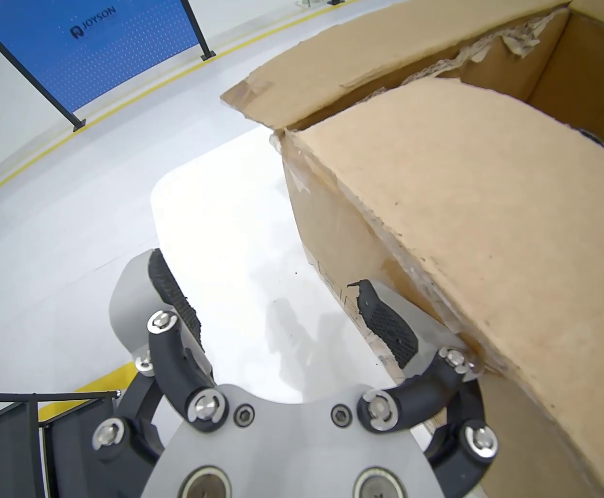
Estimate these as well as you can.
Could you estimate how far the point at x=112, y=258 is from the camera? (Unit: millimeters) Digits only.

1181

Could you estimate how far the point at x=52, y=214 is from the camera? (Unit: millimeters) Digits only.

1432

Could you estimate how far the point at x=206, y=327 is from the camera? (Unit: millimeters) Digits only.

242

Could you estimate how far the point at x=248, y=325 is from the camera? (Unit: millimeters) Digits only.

237

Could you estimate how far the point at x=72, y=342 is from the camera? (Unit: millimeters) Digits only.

1003

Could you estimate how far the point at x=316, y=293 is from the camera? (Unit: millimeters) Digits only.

243

